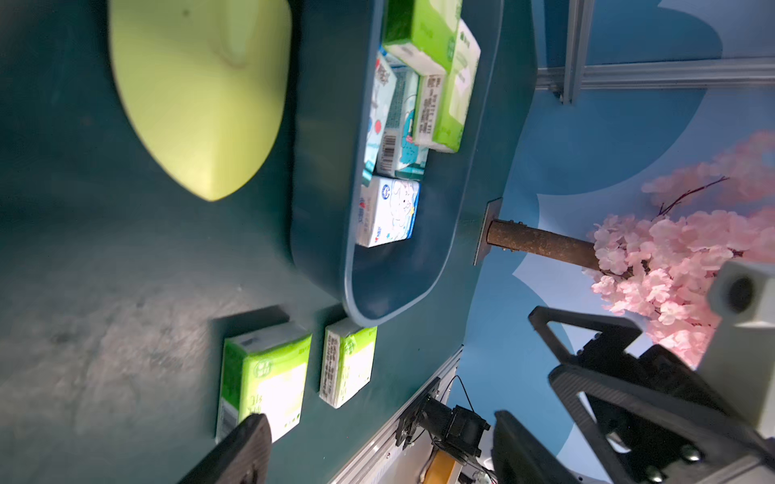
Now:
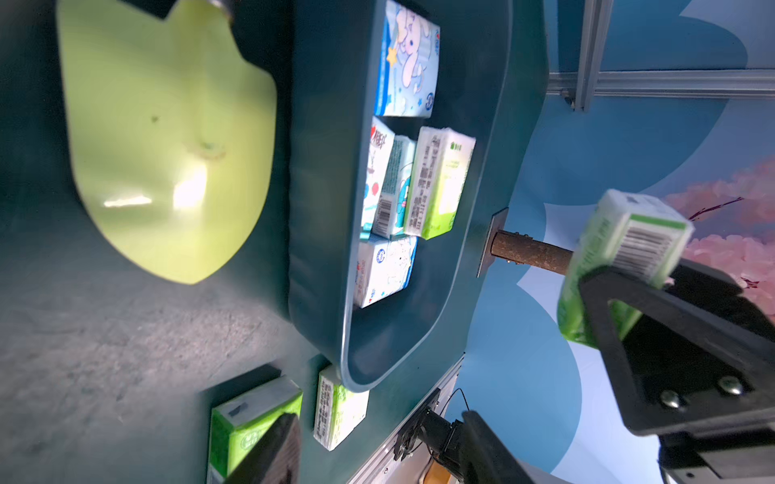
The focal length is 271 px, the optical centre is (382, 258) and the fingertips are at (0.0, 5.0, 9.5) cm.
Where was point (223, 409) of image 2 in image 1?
[235, 340]
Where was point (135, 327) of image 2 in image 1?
[157, 233]
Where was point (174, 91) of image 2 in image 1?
out of view
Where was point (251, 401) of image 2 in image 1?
[262, 336]
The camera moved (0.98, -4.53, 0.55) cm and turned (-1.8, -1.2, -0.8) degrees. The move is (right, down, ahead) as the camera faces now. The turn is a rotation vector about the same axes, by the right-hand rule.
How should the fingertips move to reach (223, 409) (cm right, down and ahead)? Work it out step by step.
Match in image 1: (235, 340)
Lens distortion: small
Corrected for the turn = (235, 340) rotated by (1.8, 1.2, 0.8) degrees = (242, 328)
Disparity in y = 328 - 409 = -81 px
Pixels from centre = 328 - 258 = 70 px
Depth = (focal length * move down - pixels from centre * move ahead) / disparity = (271 * (-4.53) - 70 * 0.55) / (-81) = (-1227.63 - 38.5) / (-81) = -1266.13 / (-81) = 15.6 cm
Right of the camera: about -9.1 cm
Down from the camera: about 8.1 cm
From the fingertips = (right, down, depth) - fingertips = (-9.1, 8.1, 15.6) - (0.0, 5.0, 9.5) = (-9.1, 3.1, 6.1) cm
If I closed now, would that point be between the fingertips? no
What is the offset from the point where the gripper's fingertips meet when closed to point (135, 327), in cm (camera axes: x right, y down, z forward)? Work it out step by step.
Match in image 1: (157, 233)
Lens distortion: small
Corrected for the turn = (157, 233) rotated by (1.8, 1.2, 0.8) degrees = (166, 222)
Disparity in y = 222 - 327 = -105 px
Pixels from centre = 222 - 258 = -36 px
Depth = (focal length * move down - pixels from centre * move ahead) / disparity = (271 * (-4.53) - (-36) * 0.55) / (-105) = (-1227.63 - (-19.8)) / (-105) = -1207.83 / (-105) = 11.5 cm
Right of the camera: about -10.5 cm
Down from the camera: about 2.7 cm
From the fingertips = (right, down, depth) - fingertips = (-10.5, 2.7, 11.5) - (0.0, 5.0, 9.5) = (-10.5, -2.3, 2.0) cm
If I closed now, would that point be between the fingertips? no
